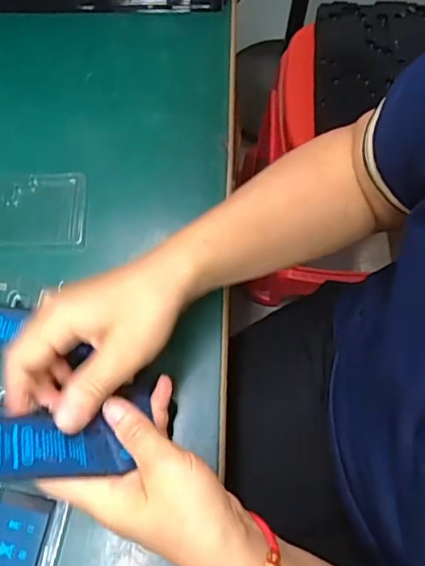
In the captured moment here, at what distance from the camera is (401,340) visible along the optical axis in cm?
33.9

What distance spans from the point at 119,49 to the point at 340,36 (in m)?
0.420

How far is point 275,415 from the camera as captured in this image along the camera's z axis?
53.9 centimetres

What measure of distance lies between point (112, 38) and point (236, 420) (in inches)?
16.05

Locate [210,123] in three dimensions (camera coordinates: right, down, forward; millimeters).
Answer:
(-4, -156, 506)

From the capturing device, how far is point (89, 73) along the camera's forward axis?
52.3cm

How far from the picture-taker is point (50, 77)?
53.1cm

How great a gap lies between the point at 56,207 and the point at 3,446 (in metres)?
0.226

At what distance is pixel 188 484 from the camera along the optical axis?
31.2cm

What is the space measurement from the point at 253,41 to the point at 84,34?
948mm

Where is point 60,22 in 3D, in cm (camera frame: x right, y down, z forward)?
(-16.7, -28.6, 55.2)

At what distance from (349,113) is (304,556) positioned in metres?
0.604

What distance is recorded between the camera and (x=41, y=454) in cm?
31.3

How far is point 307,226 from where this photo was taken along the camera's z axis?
1.299ft

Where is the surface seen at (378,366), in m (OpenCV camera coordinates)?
(0.111, 0.054, 0.386)

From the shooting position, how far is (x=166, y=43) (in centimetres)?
54.9

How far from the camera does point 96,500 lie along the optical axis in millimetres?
310
